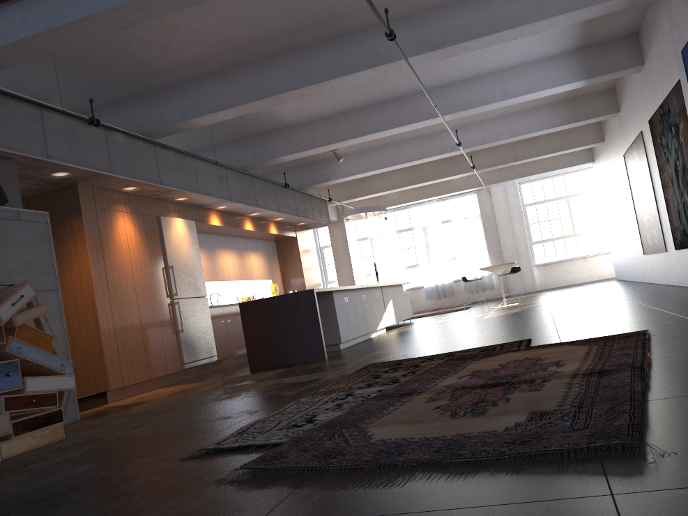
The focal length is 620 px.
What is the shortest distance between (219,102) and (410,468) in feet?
22.5

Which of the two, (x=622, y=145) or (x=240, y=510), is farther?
(x=622, y=145)

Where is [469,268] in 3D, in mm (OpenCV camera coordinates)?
(4336, 349, 21135)

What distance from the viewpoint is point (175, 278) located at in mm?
9177

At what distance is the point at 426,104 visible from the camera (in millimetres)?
10340

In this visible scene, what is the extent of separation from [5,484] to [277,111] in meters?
7.61

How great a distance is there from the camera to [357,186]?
1673 cm

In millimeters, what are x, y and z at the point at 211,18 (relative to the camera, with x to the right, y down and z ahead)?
(-1432, -2591, 6806)

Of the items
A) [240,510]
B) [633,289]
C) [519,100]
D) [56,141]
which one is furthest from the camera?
[633,289]

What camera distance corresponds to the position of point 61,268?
7790 mm

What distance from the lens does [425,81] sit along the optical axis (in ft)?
32.6

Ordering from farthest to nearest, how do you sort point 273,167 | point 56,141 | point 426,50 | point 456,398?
point 273,167 > point 426,50 > point 56,141 > point 456,398

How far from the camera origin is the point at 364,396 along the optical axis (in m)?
4.15

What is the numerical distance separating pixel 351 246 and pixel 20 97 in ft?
46.4

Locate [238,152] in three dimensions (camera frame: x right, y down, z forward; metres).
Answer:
(-1.91, -1.92, 11.37)

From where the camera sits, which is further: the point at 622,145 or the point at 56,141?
the point at 622,145

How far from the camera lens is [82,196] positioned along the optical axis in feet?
25.6

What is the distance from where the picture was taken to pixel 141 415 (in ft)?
18.6

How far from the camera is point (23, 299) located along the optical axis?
16.3 ft

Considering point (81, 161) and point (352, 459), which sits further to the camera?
point (81, 161)

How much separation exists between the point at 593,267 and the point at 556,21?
48.0 ft

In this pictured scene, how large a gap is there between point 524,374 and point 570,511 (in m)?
2.25

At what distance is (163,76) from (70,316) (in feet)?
10.6
